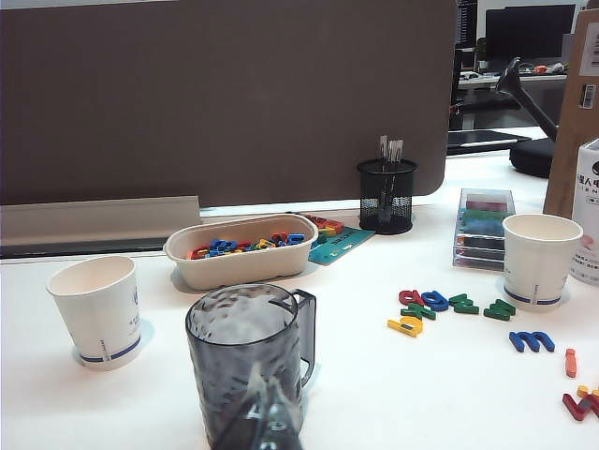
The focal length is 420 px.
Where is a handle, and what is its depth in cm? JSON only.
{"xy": [306, 304], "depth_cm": 32.7}
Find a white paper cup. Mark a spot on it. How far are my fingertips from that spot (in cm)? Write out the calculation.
Where the fingertips would meet: at (265, 389), depth: about 9.6 cm
White paper cup: at (109, 302), depth: about 36.0 cm
Forward = object depth - fingertip depth = 36.0 - 9.6 = 26.4 cm
Right of the fingertips: about -15.6 cm
Down from the fingertips: about 2.9 cm
Distance = sqrt(forward^2 + right^2 + down^2) = sqrt(26.4^2 + (-15.6)^2 + 2.9^2) = 30.8 cm
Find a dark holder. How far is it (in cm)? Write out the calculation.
Location: (386, 182)
Edge pixels: (387, 161), (387, 233)
Size in the image = 233 - 161 = 72 px
Actual size: about 11.3 cm
Depth = focal length * actual size / size in the image = 420 * 11.3 / 72 = 65.9 cm
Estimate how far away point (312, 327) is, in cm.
33.8
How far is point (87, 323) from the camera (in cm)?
36.1
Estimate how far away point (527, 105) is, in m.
0.625
